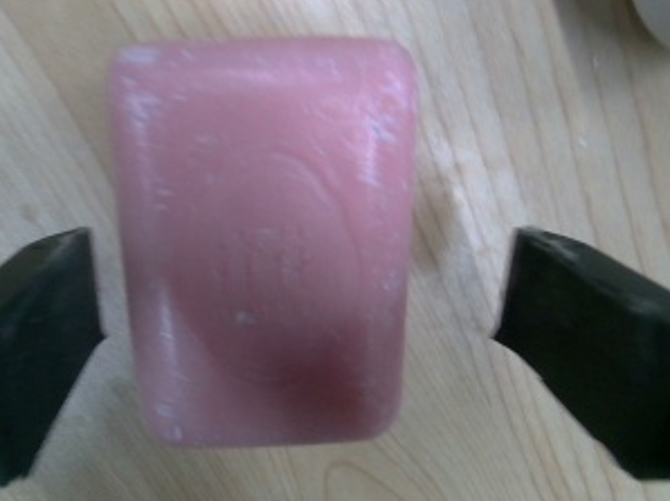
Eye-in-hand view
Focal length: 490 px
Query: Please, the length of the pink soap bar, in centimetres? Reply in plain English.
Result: Approximately 6.6 cm.
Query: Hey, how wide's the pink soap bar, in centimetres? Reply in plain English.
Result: Just about 4.4 cm.
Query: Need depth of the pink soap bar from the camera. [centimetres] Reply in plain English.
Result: Roughly 7.0 cm.
